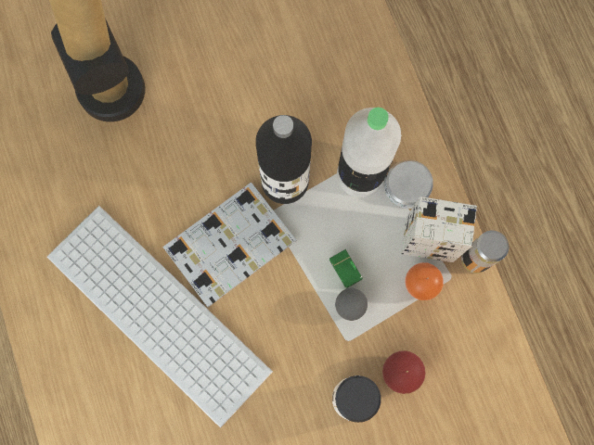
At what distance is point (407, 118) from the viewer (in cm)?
150.5

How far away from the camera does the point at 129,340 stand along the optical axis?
55.64 inches

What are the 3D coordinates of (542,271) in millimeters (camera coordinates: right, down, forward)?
(664, 132, 2167)

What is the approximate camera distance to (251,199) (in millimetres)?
1458

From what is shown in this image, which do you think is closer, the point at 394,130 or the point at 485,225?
the point at 394,130

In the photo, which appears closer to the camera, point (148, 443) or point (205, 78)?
point (148, 443)

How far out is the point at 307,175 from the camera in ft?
4.50

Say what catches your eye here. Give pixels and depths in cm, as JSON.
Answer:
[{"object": "can", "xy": [356, 399], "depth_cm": 128.7}, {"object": "book", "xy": [229, 244], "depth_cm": 144.0}]

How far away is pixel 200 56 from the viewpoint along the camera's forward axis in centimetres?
152.9

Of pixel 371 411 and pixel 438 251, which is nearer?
pixel 371 411

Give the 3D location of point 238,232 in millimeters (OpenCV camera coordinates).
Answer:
(-106, 18, 1445)

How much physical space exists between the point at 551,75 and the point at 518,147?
0.24m

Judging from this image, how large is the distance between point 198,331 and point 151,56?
53.4cm

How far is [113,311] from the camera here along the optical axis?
1410 millimetres

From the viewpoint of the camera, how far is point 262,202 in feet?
4.78

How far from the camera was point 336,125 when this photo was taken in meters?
1.50

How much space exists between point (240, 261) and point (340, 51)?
0.45 m

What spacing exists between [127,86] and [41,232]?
1.014 feet
